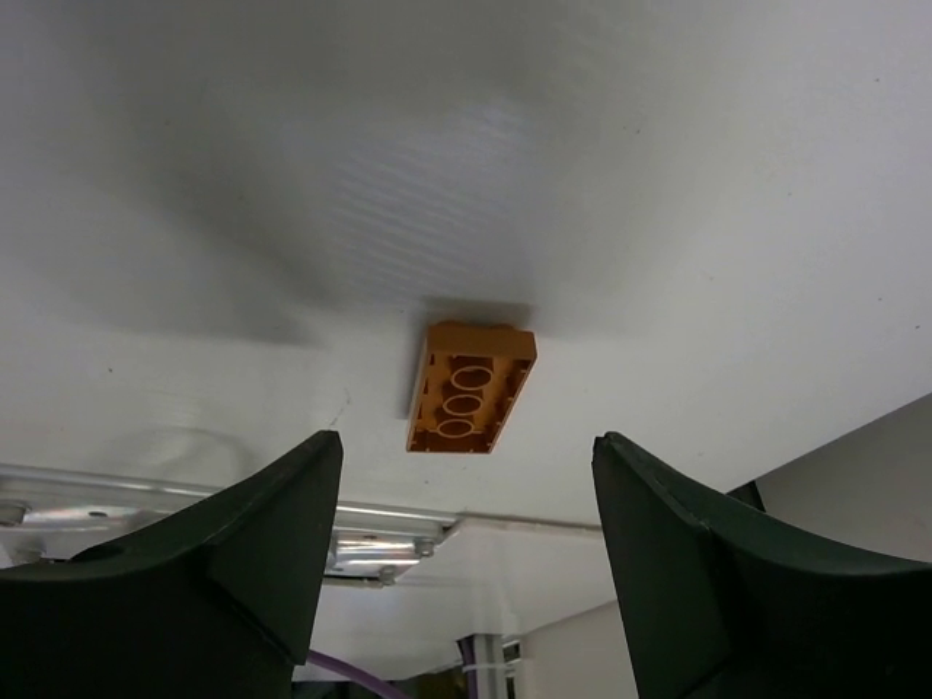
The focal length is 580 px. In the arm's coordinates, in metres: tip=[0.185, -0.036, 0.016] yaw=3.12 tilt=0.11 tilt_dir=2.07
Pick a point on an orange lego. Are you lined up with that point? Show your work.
Orange lego: pixel (474, 367)
Where the gripper would land: (460, 356)
Error right in the image ≈ 0.004 m
Error up in the image ≈ -0.005 m
Image right, in the arm's axes = (cos(yaw), sin(yaw)) = (cos(3.12), sin(3.12)) = (-1.000, 0.022)
Image up, in the arm's axes = (-sin(yaw), cos(yaw)) = (-0.022, -1.000)
Move = error right × image right + error up × image up = 0.004 × (-1.000, 0.022) + (-0.005) × (-0.022, -1.000) = (-0.004, 0.005) m
Goal = tip + move = (0.185, -0.036) + (-0.004, 0.005) = (0.181, -0.031) m
Distance to move = √((-0.004)² + 0.005²) = 0.006 m
Lined up (within 0.02 m)? 0.006 < 0.02, so yes
